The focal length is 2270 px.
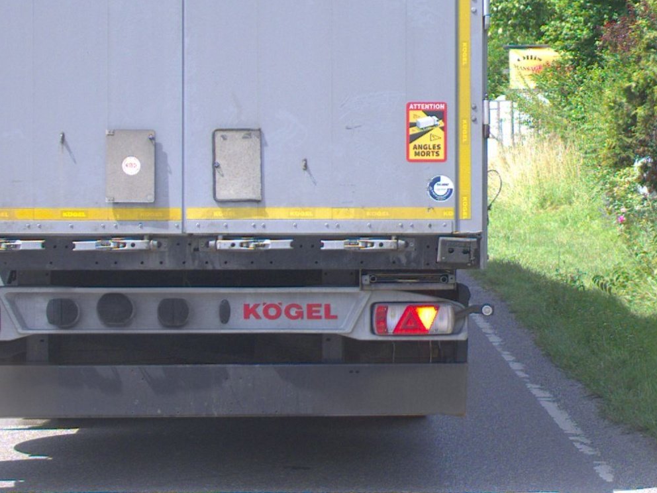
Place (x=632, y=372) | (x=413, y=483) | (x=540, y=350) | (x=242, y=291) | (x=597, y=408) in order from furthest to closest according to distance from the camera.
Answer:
(x=540, y=350) → (x=242, y=291) → (x=632, y=372) → (x=597, y=408) → (x=413, y=483)

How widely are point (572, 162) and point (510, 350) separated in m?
23.9

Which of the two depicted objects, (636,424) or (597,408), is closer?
(636,424)

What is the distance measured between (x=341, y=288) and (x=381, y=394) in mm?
2306

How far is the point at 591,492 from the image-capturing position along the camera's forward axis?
9974 millimetres

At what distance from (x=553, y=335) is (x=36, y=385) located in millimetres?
8186

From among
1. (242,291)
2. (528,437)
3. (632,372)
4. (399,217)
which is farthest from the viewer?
(242,291)

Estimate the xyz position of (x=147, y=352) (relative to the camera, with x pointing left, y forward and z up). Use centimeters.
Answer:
(80, 1001, -46)

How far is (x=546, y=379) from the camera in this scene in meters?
14.5

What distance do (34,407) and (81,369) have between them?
793 mm

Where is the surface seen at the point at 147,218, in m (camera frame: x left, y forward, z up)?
(0.74, 9.32, 0.11)

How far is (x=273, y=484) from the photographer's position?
9967 millimetres

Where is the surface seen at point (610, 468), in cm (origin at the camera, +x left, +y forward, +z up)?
(-132, 1063, -103)

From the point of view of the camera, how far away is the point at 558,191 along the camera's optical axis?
39.4 m

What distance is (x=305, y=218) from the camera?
30.6 feet

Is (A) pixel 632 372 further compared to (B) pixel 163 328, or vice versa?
(A) pixel 632 372

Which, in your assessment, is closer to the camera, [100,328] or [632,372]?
[100,328]

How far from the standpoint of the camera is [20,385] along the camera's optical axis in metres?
9.60

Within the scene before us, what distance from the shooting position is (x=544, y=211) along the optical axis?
129ft

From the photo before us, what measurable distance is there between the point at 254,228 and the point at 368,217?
472mm

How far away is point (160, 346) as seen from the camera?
34.5 feet

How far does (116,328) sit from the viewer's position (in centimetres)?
956

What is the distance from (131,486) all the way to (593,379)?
4.80m
